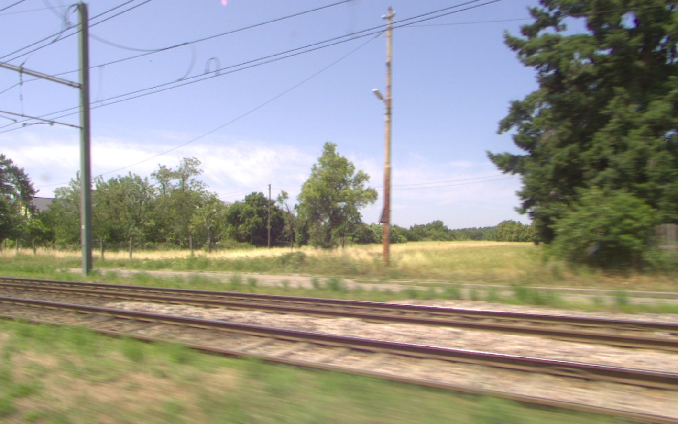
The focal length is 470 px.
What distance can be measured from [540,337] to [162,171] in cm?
7038

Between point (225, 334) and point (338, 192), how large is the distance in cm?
3911

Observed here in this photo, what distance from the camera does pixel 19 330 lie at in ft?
19.2

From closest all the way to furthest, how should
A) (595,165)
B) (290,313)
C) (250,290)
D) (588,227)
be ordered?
(290,313), (250,290), (588,227), (595,165)

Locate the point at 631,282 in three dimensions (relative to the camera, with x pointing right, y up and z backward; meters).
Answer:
(9.50, -2.20, -15.23)

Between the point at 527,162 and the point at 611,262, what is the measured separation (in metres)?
8.60

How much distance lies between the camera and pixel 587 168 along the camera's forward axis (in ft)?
69.2

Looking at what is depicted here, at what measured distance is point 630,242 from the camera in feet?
50.4

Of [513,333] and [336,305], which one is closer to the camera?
[513,333]

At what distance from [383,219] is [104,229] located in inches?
1990

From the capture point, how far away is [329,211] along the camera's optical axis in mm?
43180

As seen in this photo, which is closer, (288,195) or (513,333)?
(513,333)

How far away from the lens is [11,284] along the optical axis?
1617cm

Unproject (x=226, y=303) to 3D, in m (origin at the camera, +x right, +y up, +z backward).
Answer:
(-2.60, -2.03, -10.68)

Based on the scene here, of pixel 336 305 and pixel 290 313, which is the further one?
pixel 336 305

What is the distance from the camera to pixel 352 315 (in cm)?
892

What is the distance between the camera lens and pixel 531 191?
21.4 meters

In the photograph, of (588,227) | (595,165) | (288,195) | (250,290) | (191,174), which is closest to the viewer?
(250,290)

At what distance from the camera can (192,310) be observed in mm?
9587

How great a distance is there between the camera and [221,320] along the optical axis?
28.9 feet

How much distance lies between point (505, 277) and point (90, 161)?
17.2 meters

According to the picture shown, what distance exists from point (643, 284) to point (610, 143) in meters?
7.67

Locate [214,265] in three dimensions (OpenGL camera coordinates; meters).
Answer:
(-6.73, -2.81, -25.23)
